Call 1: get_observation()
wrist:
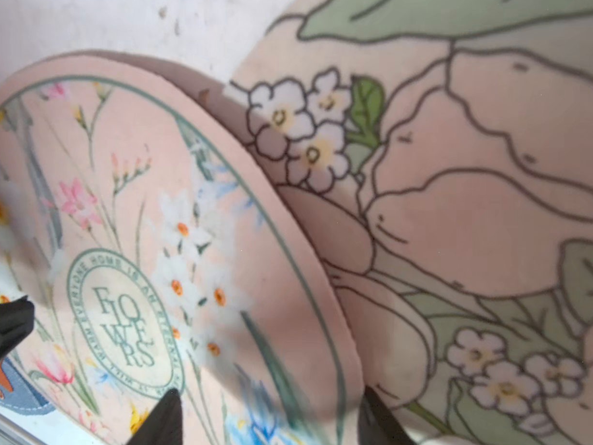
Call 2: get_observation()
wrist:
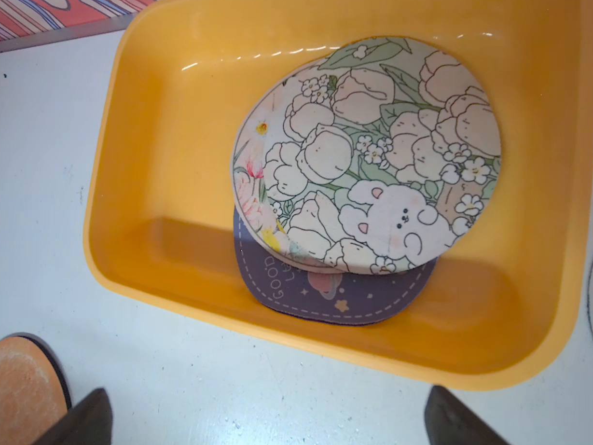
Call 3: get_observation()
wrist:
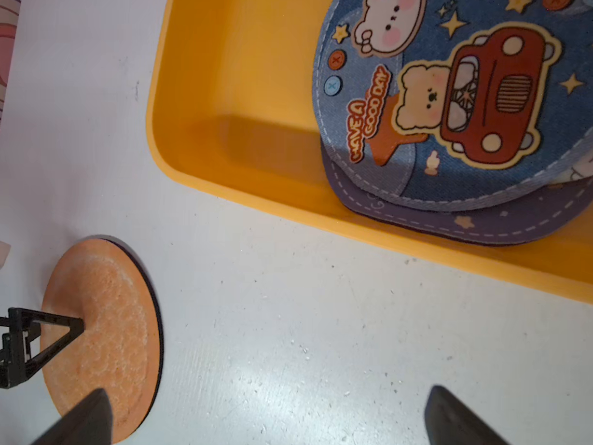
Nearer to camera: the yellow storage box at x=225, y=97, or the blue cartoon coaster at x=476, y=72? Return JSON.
{"estimate": "blue cartoon coaster"}

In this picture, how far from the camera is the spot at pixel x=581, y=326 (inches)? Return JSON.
{"estimate_in": 7.8}

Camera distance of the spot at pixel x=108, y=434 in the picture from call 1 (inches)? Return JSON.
{"estimate_in": 6.4}

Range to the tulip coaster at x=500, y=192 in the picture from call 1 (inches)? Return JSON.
{"estimate_in": 2.8}

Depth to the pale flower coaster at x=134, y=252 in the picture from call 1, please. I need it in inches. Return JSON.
{"estimate_in": 4.2}

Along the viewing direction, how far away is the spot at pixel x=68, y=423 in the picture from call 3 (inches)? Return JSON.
{"estimate_in": 2.9}

